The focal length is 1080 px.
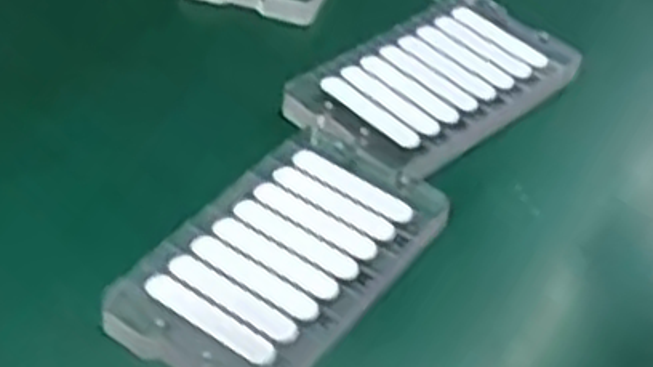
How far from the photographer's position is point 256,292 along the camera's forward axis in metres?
0.362

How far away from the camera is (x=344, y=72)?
451 mm

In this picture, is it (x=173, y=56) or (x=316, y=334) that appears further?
(x=173, y=56)

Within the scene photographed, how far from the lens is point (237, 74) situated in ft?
1.563

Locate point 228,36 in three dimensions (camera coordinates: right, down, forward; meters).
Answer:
(-0.045, -0.067, 0.492)

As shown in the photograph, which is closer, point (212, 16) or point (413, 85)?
point (413, 85)

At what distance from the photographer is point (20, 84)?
46.3cm

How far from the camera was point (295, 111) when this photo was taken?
43.9cm

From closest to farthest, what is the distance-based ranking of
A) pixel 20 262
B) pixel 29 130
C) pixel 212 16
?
pixel 20 262 < pixel 29 130 < pixel 212 16

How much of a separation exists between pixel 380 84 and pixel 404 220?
0.077 metres

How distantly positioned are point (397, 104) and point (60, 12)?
0.547ft

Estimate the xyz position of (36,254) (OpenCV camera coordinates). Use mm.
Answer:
(-107, 26, 396)

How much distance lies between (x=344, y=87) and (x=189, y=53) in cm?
8.4

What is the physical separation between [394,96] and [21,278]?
16.4 cm

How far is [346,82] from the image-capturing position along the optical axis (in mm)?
445

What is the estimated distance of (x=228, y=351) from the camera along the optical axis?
1.126 ft

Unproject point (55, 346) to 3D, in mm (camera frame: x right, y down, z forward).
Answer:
(-95, 57, 377)

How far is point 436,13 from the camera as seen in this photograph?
48.7cm

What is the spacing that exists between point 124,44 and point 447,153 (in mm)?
160

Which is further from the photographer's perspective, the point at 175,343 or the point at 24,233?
the point at 24,233

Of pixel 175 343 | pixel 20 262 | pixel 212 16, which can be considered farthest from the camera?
pixel 212 16

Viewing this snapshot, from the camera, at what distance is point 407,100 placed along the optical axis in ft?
1.452

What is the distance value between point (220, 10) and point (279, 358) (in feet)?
0.685
